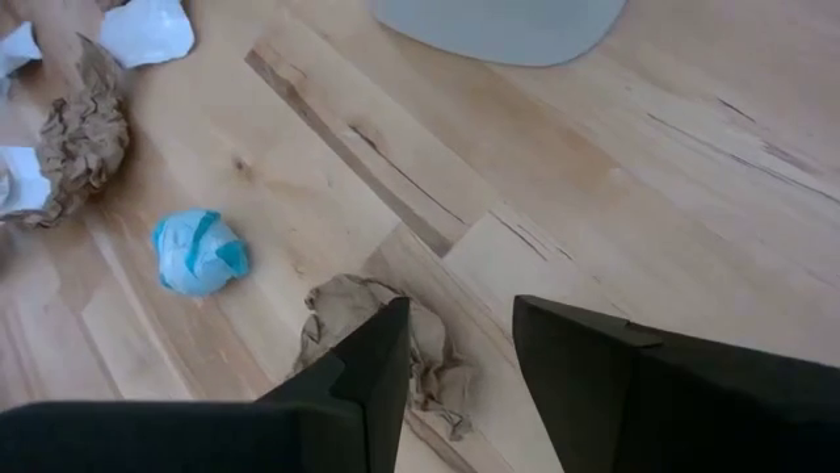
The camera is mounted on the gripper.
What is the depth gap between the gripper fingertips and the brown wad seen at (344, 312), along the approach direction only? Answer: ~8.0 cm.
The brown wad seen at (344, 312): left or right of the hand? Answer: Left.
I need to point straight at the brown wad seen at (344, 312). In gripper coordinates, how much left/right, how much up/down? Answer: Left 4.7 cm / down 4.7 cm.
